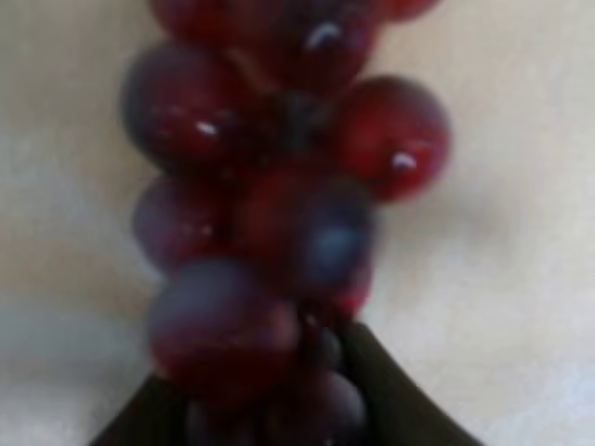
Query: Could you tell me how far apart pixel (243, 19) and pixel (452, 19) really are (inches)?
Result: 1.4 inches
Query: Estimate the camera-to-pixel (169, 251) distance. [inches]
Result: 4.0 inches
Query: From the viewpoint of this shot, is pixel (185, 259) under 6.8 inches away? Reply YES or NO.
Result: YES
